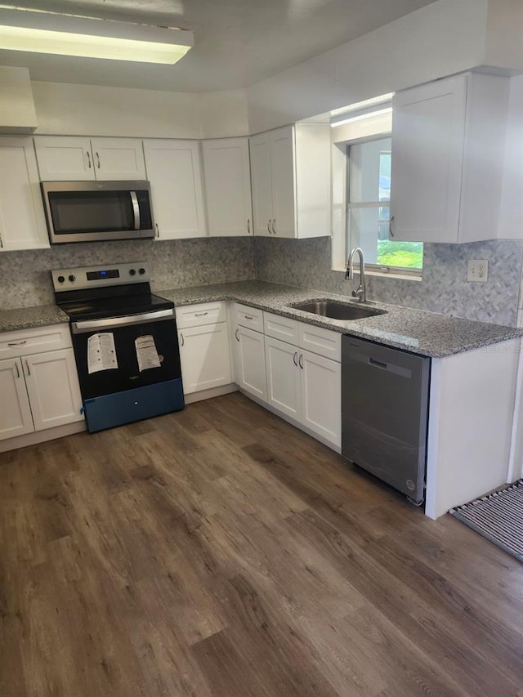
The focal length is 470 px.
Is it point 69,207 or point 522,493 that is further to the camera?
point 69,207

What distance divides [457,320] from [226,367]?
6.49 ft

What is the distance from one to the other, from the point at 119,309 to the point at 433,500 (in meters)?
2.36

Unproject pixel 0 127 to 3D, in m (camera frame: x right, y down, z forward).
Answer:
(-1.61, -1.37, 2.91)

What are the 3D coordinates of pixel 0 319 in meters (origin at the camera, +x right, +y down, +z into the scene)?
(-1.78, -0.20, 3.22)

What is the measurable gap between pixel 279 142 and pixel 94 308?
1792mm

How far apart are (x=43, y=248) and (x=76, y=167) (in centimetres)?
63

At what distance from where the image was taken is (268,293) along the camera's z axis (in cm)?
376

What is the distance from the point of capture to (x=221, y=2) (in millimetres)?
2043

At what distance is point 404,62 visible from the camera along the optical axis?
234 cm

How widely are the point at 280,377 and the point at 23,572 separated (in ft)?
6.23

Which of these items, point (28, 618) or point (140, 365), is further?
point (140, 365)

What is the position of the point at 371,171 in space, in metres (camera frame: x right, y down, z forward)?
(0.75, -1.22, 3.24)

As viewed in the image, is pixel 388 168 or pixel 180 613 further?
pixel 388 168

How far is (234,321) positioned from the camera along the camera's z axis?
12.6 ft

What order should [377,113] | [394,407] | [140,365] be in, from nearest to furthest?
[394,407] < [377,113] < [140,365]

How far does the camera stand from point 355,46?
8.62 ft

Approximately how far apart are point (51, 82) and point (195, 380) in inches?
91.6

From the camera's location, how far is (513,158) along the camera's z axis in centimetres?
229

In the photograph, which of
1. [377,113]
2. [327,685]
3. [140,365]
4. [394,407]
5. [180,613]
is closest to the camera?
[327,685]

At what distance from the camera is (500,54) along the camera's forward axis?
204 cm

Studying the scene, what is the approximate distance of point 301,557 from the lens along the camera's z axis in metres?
2.14

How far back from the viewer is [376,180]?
10.5ft
